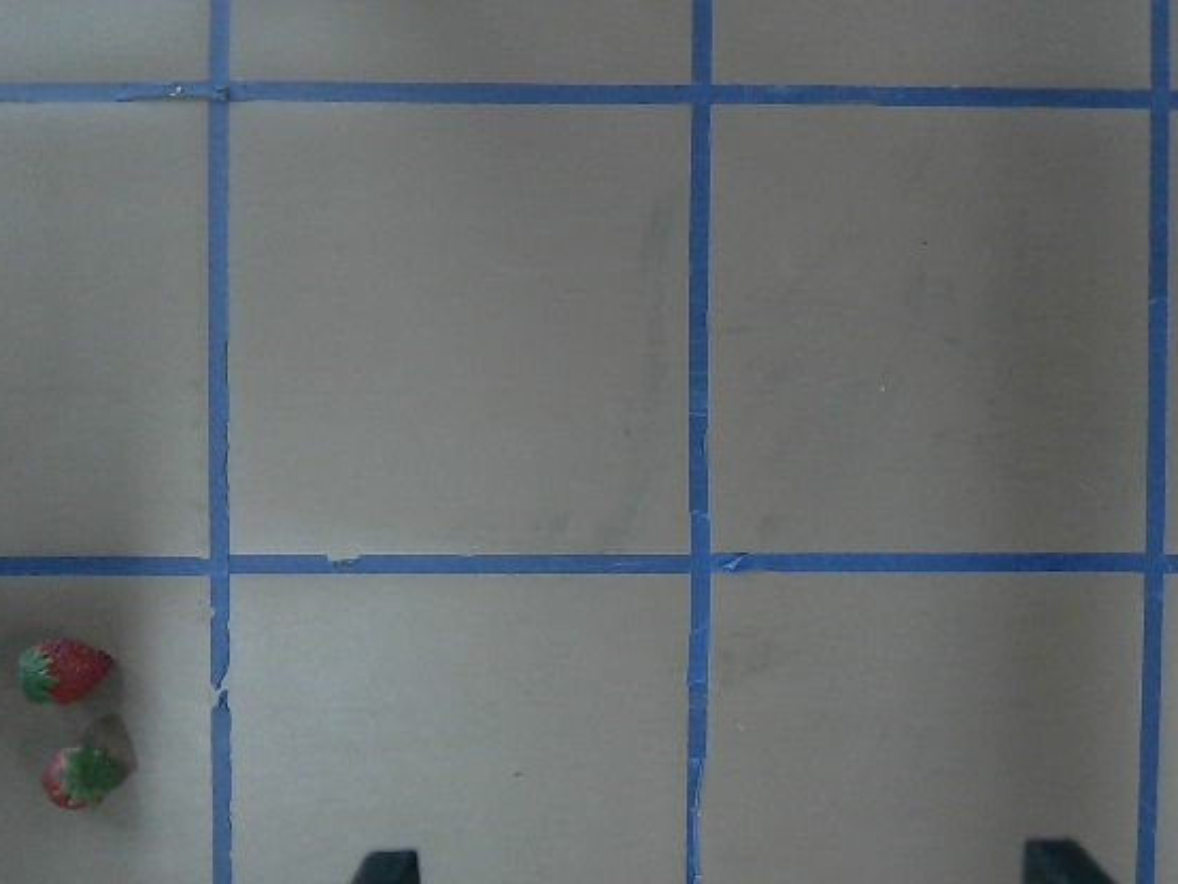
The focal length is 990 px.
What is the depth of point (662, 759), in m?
0.509
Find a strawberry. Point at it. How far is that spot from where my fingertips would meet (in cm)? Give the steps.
Where the fingertips would meet: pixel (715, 868), depth ≈ 16.0 cm
Strawberry: pixel (58, 670), depth ≈ 47.6 cm
Forward = object depth − fingertip depth = 47.6 − 16.0 = 31.6 cm
Right of the fingertips ≈ -29.4 cm
Down from the fingertips ≈ 1.8 cm
Distance = √(forward² + right² + down²) = √(31.6² + (-29.4)² + 1.8²) = 43.2 cm
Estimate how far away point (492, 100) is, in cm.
49.1
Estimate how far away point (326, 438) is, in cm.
49.7
